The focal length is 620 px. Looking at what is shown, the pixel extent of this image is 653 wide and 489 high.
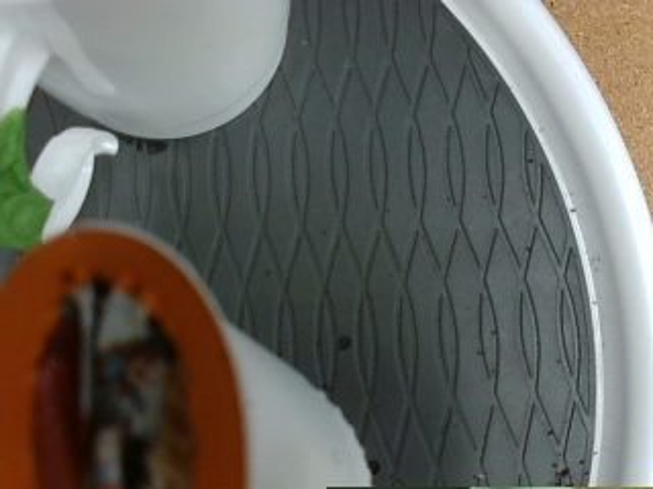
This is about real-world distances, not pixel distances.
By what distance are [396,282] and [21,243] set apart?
3.32 inches

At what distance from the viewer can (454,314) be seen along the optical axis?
15.3cm

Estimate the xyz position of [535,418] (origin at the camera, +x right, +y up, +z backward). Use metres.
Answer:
(0.048, -0.042, -0.150)

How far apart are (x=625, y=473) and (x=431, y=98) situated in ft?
0.330

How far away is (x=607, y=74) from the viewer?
162 mm

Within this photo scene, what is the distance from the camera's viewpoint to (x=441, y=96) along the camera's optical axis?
159 mm

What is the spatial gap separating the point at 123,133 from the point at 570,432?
130 mm

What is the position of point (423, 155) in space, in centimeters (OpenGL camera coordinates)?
(2.2, 2.2, -15.7)

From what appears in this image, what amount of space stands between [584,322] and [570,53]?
0.065 m

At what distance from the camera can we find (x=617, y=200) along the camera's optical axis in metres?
0.149

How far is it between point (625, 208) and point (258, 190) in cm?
8.8

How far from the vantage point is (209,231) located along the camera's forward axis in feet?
0.502

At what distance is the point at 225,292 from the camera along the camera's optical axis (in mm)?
152

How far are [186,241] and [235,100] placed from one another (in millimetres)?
36

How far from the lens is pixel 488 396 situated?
151 mm

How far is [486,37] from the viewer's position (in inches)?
6.28

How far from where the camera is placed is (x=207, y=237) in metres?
0.153

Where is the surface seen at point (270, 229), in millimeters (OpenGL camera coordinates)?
(-16, 4, -154)
